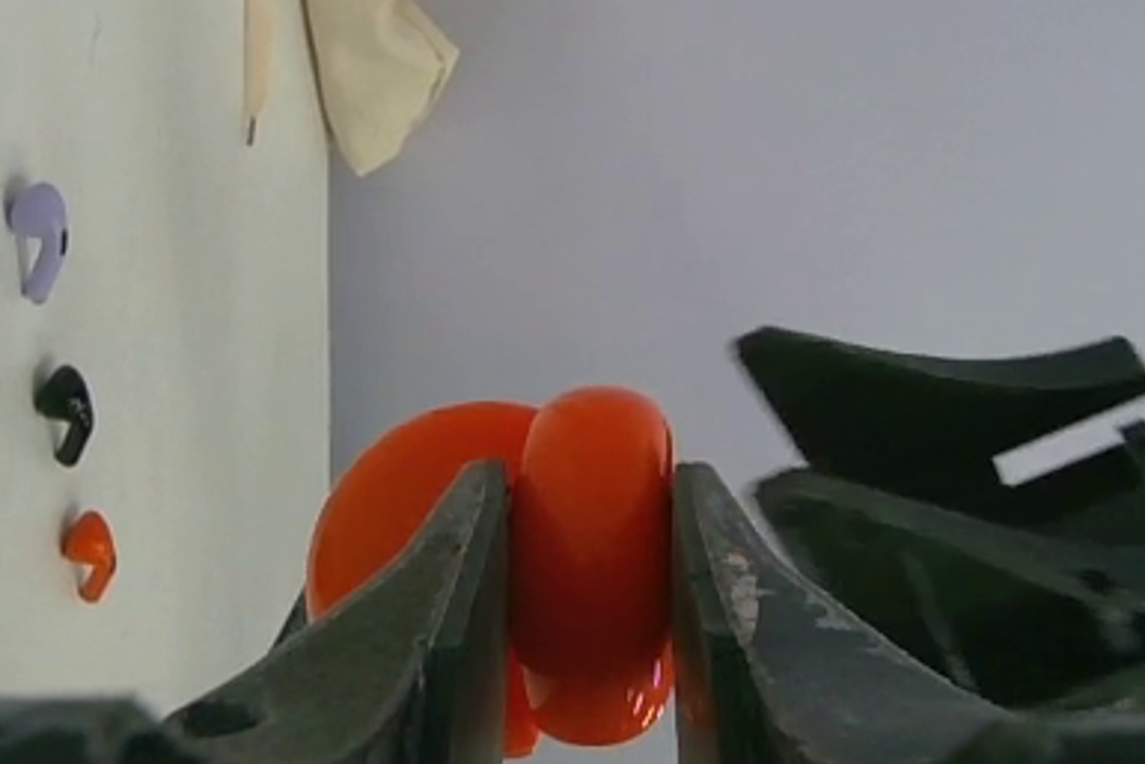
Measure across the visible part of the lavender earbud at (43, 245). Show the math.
Physical size ≈ 2.8 cm
Edge pixels: (32, 186), (51, 288)
Size in pixels = √((51 − 32)² + (288 − 186)²) = 104 px
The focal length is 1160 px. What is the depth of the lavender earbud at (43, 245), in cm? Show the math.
Distance from the camera = focal length × physical size ÷ size in pixels = 1160 × 2.8 ÷ 104 = 31.2 cm
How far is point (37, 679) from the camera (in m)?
0.33
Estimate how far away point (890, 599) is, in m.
0.27
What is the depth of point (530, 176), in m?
0.79
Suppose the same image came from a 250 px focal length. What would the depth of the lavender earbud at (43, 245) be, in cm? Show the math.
Distance from the camera = focal length × physical size ÷ size in pixels = 250 × 2.8 ÷ 104 = 6.7 cm
